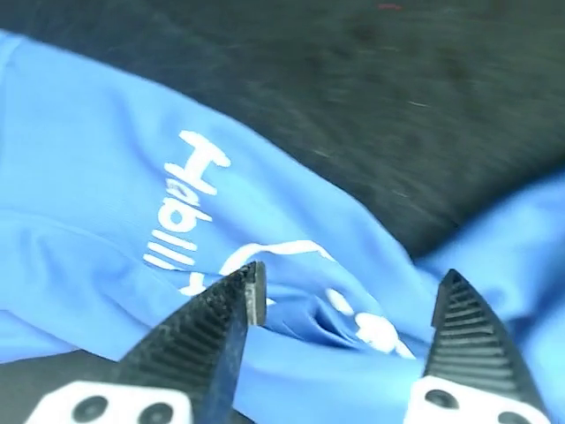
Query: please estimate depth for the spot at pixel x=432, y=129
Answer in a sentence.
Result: It's roughly 173 mm from the lens.
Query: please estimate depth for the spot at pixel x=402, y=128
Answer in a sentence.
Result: It's about 173 mm away.
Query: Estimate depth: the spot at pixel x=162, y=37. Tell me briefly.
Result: Close to 168 mm.
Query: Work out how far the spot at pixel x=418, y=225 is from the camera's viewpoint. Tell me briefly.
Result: 185 mm or so.
